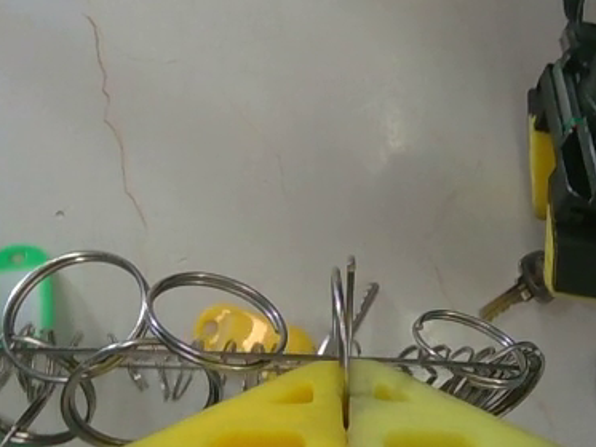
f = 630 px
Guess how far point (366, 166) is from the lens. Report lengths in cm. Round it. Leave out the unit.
30
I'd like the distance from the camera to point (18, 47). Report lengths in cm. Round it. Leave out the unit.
26
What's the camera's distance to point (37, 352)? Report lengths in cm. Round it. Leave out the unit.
22
